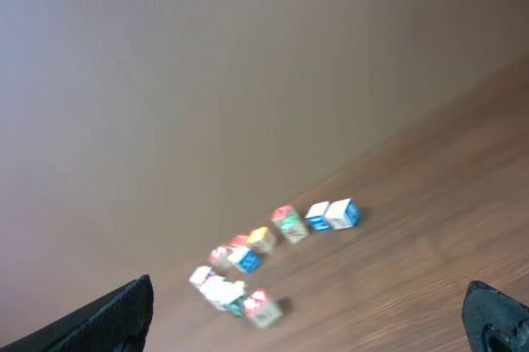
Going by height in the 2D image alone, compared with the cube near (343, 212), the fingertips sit lower.
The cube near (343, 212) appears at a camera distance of 43.9 cm.
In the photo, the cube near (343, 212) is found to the right of the gripper.
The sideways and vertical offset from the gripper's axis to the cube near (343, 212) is 4.6 cm right and 15.4 cm down.
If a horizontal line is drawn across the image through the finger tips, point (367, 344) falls below it.
